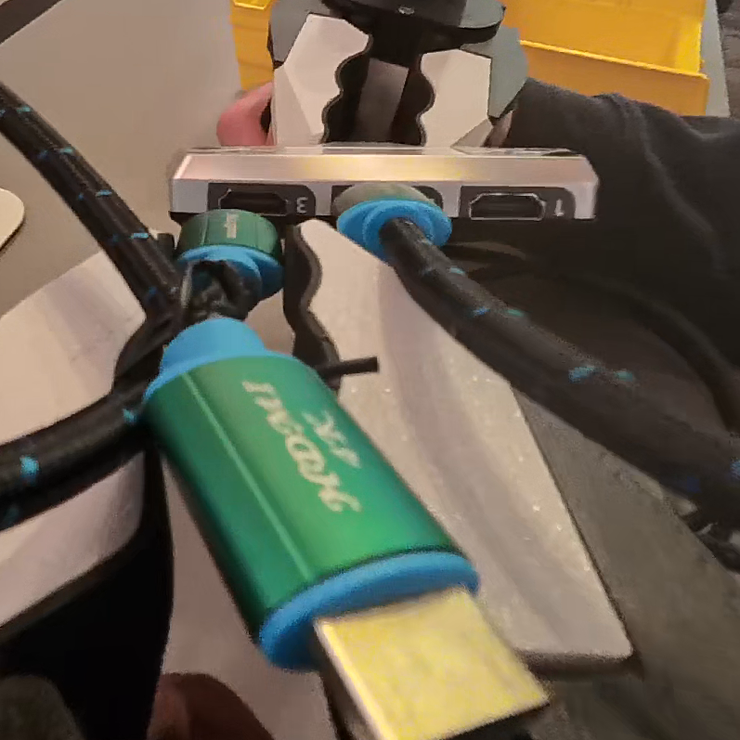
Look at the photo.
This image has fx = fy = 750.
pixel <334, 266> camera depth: 11.2 cm
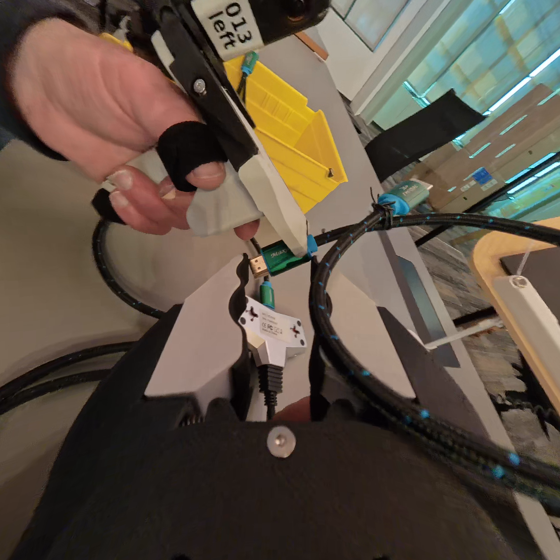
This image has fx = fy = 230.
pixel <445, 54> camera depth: 402.7 cm
